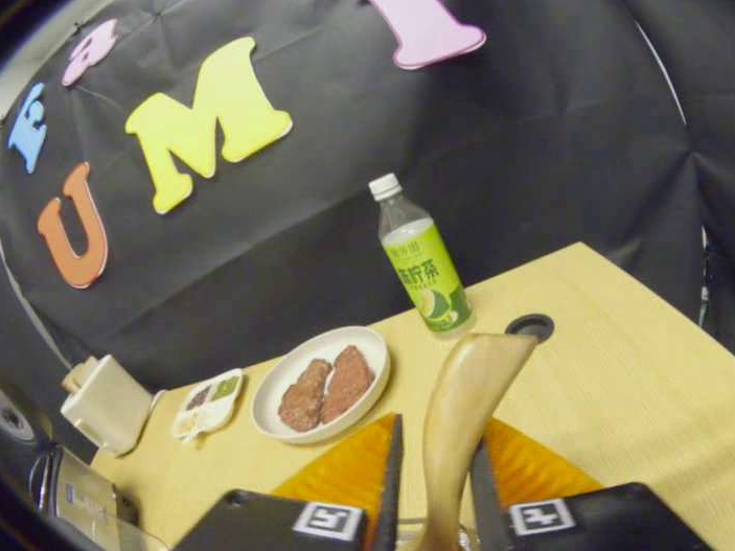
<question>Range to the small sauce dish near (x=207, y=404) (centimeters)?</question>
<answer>49.8 cm, roughly.</answer>
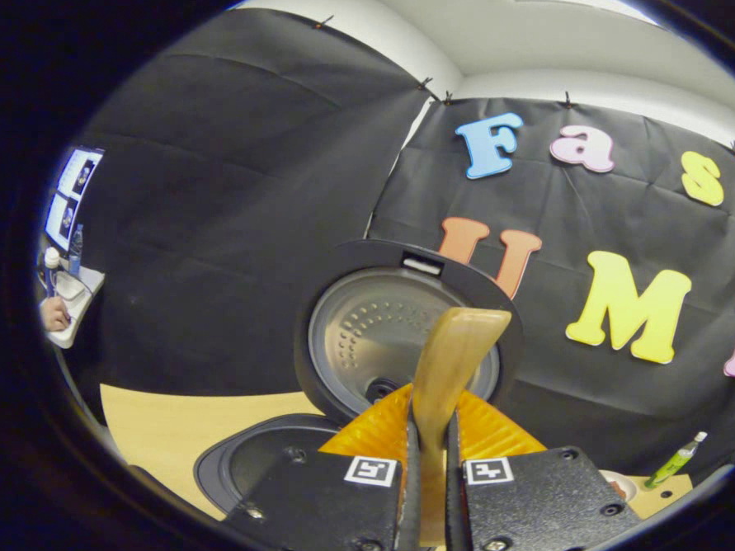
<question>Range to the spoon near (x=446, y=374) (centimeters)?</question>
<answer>9.4 cm, roughly.</answer>
